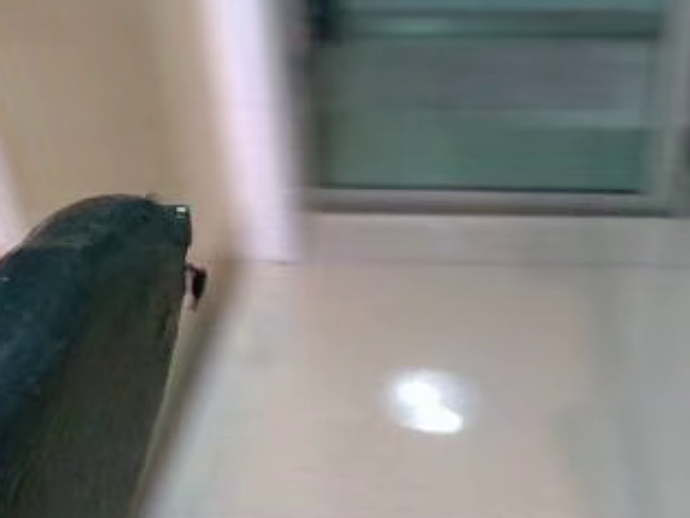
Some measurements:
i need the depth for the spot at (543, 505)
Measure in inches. Roughly 38.4 inches.
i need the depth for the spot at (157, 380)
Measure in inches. Roughly 4.0 inches.
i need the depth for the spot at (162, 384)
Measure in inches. Roughly 4.1 inches.
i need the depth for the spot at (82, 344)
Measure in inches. Roughly 3.0 inches.
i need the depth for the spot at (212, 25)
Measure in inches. Roughly 43.2 inches.
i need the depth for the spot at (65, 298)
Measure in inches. Roughly 2.9 inches.
